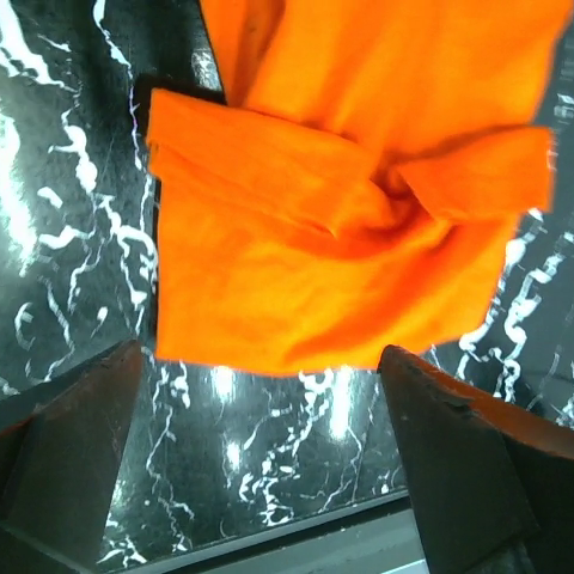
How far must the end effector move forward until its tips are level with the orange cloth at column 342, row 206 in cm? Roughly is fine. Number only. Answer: 9
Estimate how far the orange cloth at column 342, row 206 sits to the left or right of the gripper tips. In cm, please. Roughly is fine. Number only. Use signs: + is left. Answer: -4
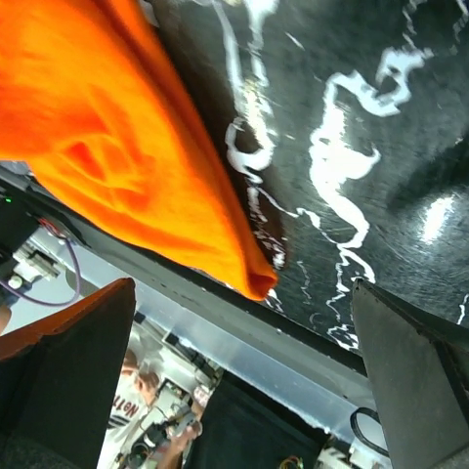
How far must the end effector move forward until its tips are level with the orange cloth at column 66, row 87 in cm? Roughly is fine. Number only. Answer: 8
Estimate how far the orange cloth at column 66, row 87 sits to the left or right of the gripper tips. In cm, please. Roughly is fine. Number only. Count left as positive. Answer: 8
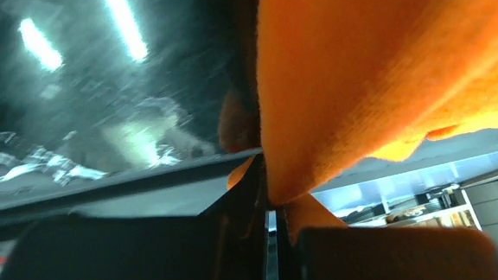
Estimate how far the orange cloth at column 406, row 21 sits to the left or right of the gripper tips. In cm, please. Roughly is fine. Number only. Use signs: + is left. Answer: -3
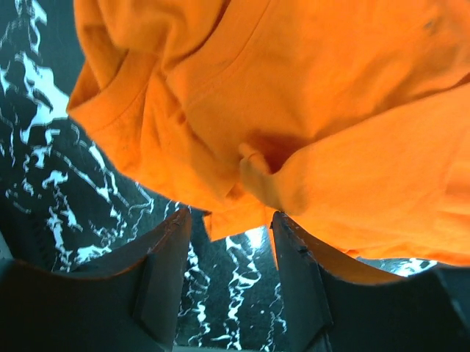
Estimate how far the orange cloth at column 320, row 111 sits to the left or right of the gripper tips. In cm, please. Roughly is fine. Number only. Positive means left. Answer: -5
